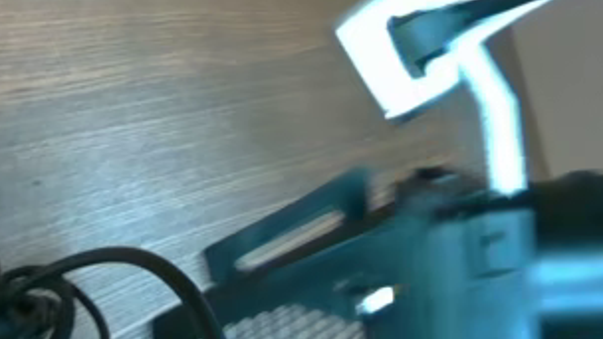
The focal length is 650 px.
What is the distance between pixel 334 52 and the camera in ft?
1.642

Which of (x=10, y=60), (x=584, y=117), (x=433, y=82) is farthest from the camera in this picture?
(x=584, y=117)

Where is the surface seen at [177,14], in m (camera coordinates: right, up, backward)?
(-0.074, 0.091, -0.376)

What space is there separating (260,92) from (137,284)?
0.527 feet

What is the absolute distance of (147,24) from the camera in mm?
357

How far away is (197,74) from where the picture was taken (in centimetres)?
38.0

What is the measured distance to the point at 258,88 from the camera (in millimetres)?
423

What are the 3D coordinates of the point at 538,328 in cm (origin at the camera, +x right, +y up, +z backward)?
(6.8, -4.6, -19.2)

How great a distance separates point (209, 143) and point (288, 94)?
0.090 metres

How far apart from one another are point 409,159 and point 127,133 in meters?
0.290

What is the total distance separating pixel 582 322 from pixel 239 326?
100 millimetres

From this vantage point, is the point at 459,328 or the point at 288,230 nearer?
the point at 459,328

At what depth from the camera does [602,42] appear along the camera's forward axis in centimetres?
75.3

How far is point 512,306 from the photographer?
0.166m

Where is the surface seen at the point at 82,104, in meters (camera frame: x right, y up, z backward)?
(-0.110, 0.033, -0.314)

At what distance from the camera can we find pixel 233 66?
1.337ft

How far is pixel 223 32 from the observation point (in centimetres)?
40.5

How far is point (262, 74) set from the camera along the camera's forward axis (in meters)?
0.427

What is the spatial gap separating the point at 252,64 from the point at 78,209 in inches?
6.57

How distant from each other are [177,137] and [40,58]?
0.088 metres

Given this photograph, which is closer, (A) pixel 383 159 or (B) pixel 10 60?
(B) pixel 10 60

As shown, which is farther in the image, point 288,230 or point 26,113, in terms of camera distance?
point 26,113

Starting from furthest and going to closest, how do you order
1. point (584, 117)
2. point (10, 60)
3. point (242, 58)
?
point (584, 117), point (242, 58), point (10, 60)
